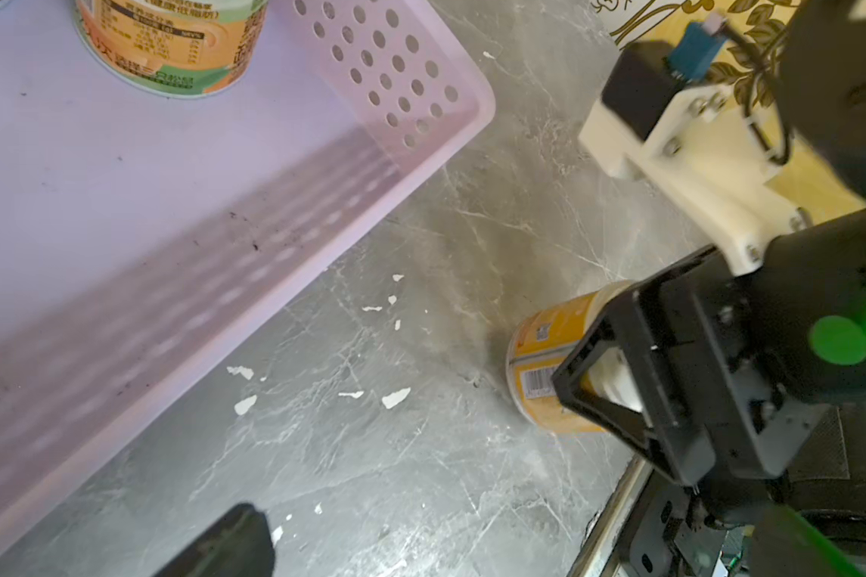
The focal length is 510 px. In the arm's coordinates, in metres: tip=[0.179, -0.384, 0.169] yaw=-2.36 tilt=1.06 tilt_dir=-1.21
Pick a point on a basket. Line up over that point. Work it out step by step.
Basket: pixel (41, 234)
Going straight down, the gripper lands at: (275, 519)
Gap right in the picture: about -0.105 m
Gap up in the picture: about 0.094 m
Picture right, in the arm's axes = (cos(yaw), sin(yaw)) = (cos(-2.36), sin(-2.36)) = (-0.710, -0.704)
Picture up, in the arm's axes = (-sin(yaw), cos(yaw)) = (0.704, -0.710)
Move = gap right * picture right + gap up * picture up = -0.105 * (-0.710, -0.704) + 0.094 * (0.704, -0.710) = (0.141, 0.007) m
Target = tip + move = (0.179, -0.384) + (0.141, 0.007) = (0.320, -0.377) m
Length of the move = sqrt(0.141^2 + 0.007^2) = 0.141 m
Lined up before the move (within 0.02 m)? 0.141 >= 0.02, so no
